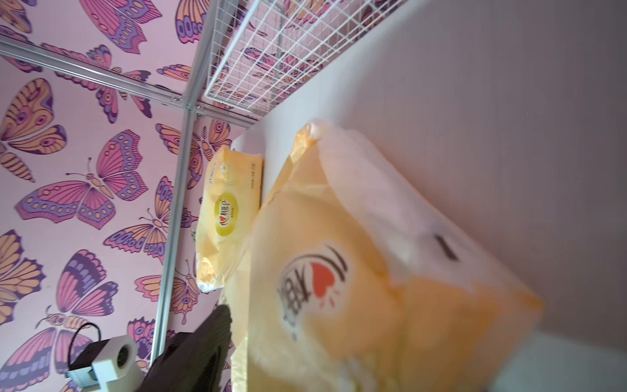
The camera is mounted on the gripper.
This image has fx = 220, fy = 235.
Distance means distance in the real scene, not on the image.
**The point at 273,138 from the point at 187,265, distance?**
26.2 inches

**Give me the range from the camera to the point at 273,138.**
9.1 inches

**What distance separates the point at 409,80 from the point at 56,336?**
36.1 inches

